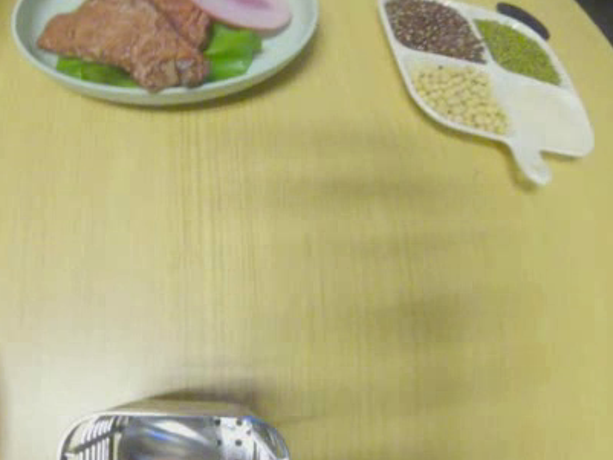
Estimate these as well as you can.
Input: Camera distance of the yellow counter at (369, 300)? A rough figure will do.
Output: 27 cm
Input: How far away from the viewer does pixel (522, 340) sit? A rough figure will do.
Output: 29 cm
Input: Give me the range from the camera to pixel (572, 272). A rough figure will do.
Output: 31 cm
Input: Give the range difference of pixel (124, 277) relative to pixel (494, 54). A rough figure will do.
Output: -9 cm
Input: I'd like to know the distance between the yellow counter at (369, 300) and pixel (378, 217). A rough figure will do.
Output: 6 cm
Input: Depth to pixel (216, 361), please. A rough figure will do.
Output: 25 cm
